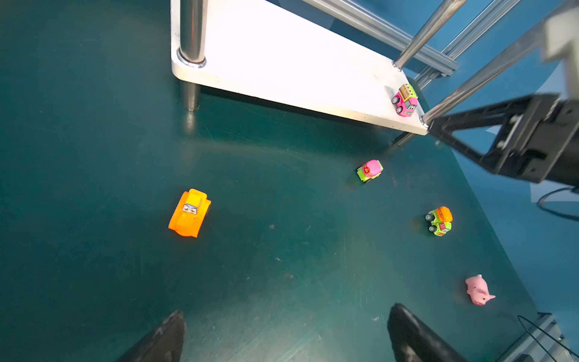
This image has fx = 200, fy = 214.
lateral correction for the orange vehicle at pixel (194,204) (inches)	left by 3.4
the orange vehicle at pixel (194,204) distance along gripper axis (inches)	4.6
